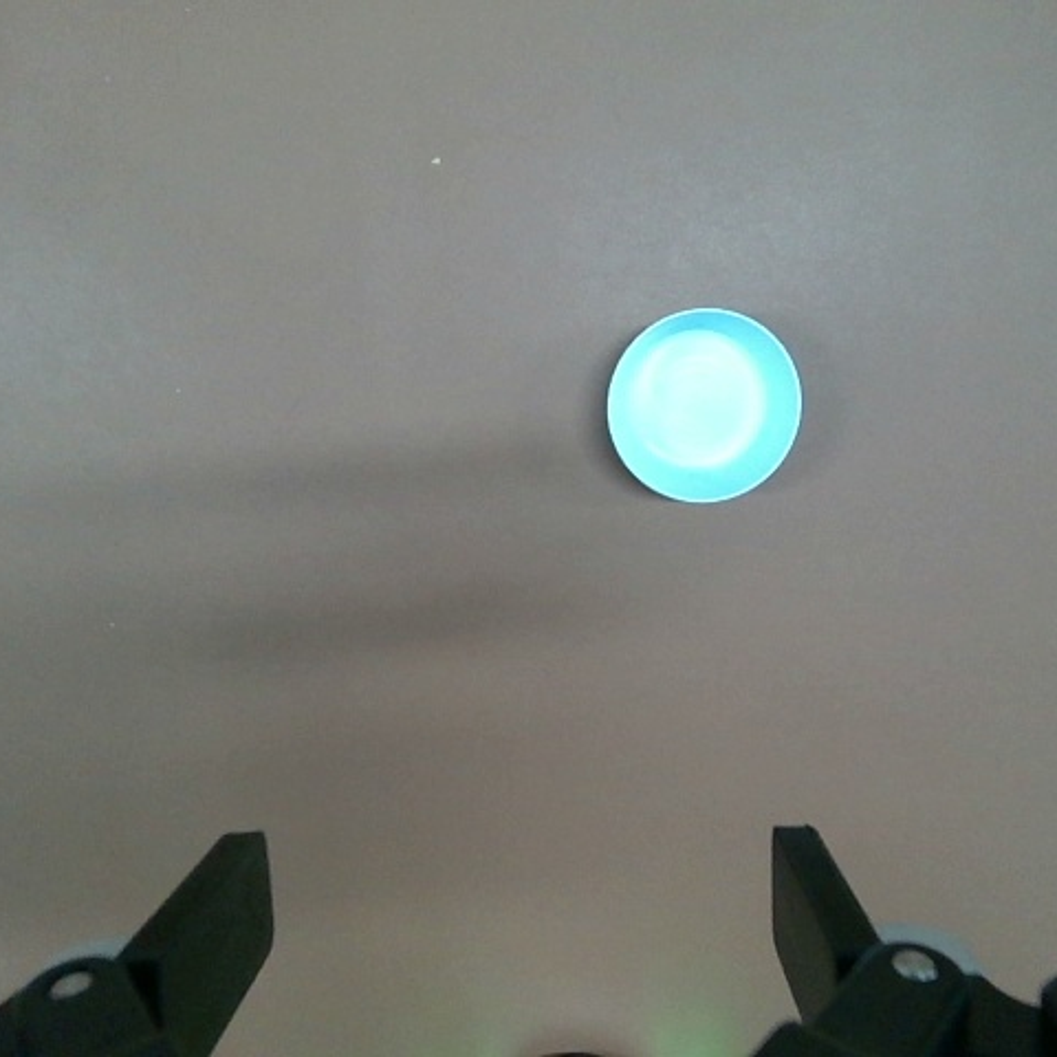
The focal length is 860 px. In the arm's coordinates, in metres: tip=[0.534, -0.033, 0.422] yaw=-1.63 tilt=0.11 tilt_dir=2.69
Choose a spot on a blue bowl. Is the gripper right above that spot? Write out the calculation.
Blue bowl: at (707, 390)
Where the gripper would land: (580, 485)
Gap right in the image: about 0.084 m
Gap up in the image: about 0.062 m
Image right, in the arm's axes = (cos(yaw), sin(yaw)) = (cos(-1.63), sin(-1.63)) = (-0.059, -0.998)
Image up, in the arm's axes = (-sin(yaw), cos(yaw)) = (0.998, -0.059)
Move = gap right * image right + gap up * image up = 0.084 * (-0.059, -0.998) + 0.062 * (0.998, -0.059) = (0.057, -0.087) m
Target = tip + move = (0.534, -0.033) + (0.057, -0.087) = (0.591, -0.120) m
Length of the move = sqrt(0.057^2 + (-0.087)^2) = 0.104 m
Lined up (within 0.02 m)? 0.104 >= 0.02, so no
